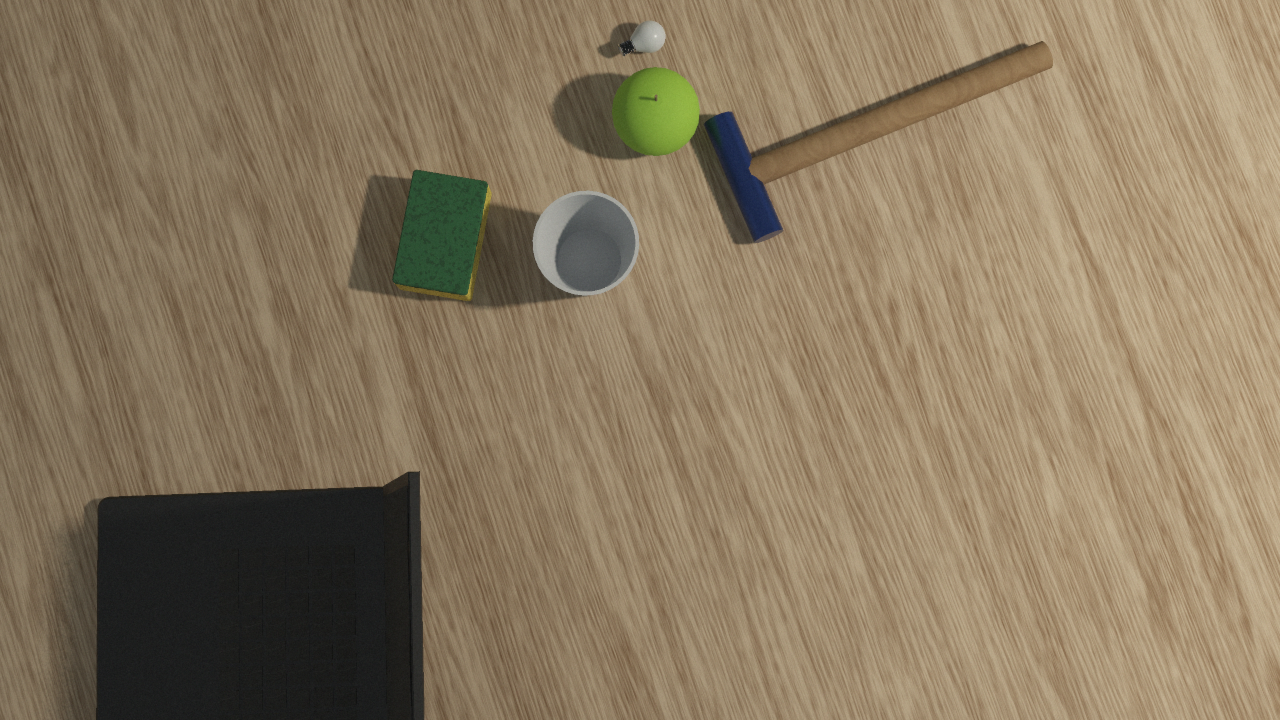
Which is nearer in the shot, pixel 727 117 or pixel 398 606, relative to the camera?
pixel 398 606

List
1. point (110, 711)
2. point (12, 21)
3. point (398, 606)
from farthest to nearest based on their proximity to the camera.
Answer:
point (12, 21) > point (110, 711) > point (398, 606)

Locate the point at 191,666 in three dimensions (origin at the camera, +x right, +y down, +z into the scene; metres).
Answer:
(-0.364, 0.249, 1.197)

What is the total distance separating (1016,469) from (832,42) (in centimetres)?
39.6

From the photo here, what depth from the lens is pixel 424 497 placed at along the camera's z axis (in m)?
1.225

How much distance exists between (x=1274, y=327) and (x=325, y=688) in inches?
33.13

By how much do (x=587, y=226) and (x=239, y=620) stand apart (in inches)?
17.00

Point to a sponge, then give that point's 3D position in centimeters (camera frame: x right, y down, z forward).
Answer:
(442, 235), at (-16.3, -10.3, 121.5)

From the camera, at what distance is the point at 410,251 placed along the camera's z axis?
3.981 ft

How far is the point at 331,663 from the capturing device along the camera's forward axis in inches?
47.07

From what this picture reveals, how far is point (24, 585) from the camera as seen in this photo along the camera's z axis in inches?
47.91

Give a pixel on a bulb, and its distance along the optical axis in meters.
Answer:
[644, 39], 1.246 meters

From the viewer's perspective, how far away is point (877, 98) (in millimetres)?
1265

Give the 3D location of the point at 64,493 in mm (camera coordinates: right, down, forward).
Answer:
(-479, 111, 1226)

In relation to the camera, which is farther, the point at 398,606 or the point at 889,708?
the point at 889,708

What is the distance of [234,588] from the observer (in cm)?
120.3

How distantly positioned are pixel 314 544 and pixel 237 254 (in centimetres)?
25.5

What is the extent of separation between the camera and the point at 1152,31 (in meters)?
1.271

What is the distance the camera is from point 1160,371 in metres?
1.235
